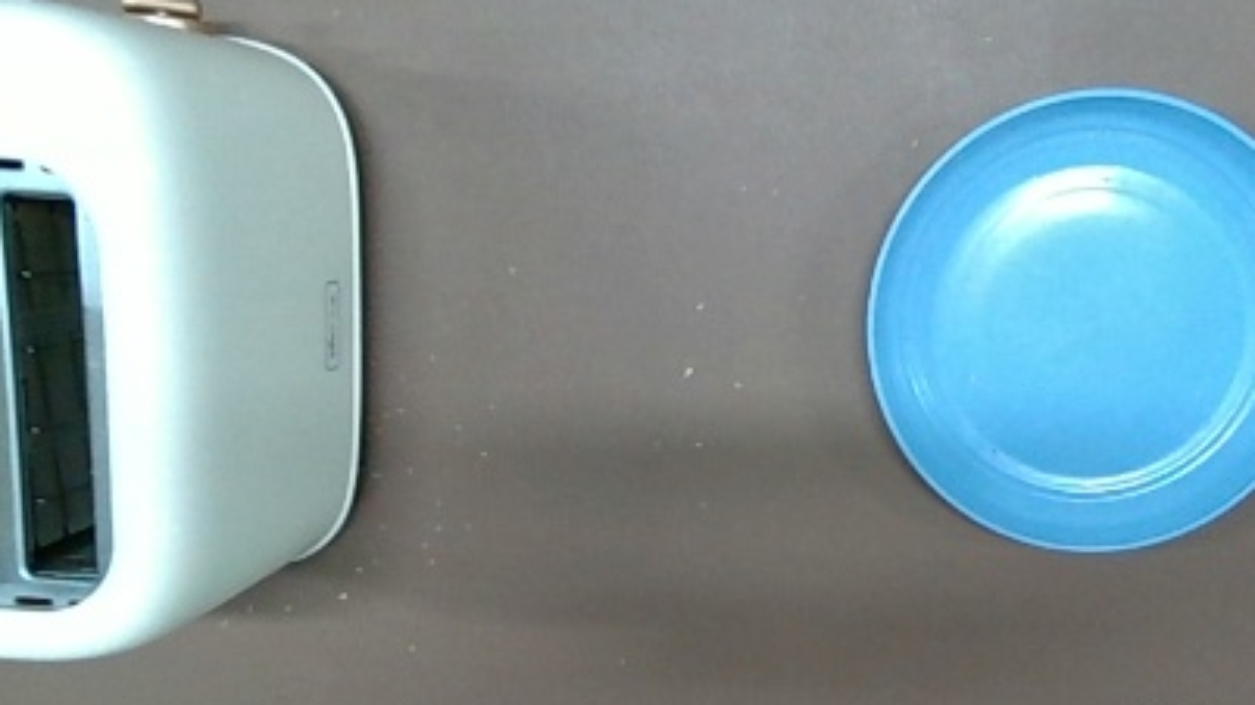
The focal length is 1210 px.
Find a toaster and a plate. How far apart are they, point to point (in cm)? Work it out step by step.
Toaster: at (142, 176), depth ≈ 38.4 cm
Plate: at (1103, 313), depth ≈ 53.2 cm
Difference across the image ≈ 34.4 cm
Depth difference = 53.2 - 38.4 = 14.8 cm
Total distance = √(difference across the image² + depth difference²) = √(34.4² + 14.8²) = 37.4 cm
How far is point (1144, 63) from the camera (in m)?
0.520
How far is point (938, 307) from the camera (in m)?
0.531
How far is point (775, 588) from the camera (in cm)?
57.0
